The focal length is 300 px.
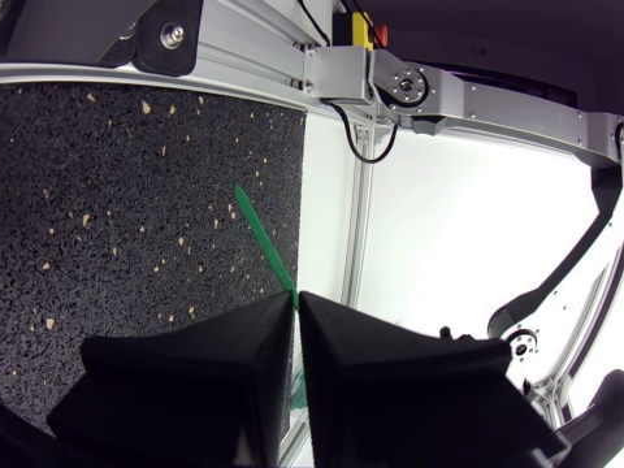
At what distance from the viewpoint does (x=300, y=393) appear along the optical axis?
0.49 m

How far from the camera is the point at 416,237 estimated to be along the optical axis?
714mm

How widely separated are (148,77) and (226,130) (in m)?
0.09

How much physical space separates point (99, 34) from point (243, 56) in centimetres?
12.4

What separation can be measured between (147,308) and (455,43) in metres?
2.87

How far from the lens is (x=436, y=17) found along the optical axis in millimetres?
1855

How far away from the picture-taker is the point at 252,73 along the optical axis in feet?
0.63

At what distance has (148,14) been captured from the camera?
0.09 meters

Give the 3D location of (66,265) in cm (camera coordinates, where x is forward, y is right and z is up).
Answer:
(10.8, -12.0, -1.8)

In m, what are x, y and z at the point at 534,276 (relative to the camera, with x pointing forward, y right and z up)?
(0.615, 0.591, -0.120)

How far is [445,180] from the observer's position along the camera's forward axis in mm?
648

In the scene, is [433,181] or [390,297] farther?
[390,297]

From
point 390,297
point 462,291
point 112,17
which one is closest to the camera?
point 112,17

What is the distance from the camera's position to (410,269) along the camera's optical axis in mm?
744

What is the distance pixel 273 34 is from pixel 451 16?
2.57 m

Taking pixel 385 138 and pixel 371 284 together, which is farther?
pixel 371 284

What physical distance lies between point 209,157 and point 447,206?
61.4cm

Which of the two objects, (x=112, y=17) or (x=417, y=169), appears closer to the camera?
(x=112, y=17)

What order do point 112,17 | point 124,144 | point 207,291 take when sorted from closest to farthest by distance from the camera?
point 112,17 < point 124,144 < point 207,291

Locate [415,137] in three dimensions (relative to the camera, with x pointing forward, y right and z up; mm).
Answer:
(645, 247, 227)

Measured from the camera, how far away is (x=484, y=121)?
23.4 centimetres

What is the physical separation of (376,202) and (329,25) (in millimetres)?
441

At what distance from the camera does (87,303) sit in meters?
0.12
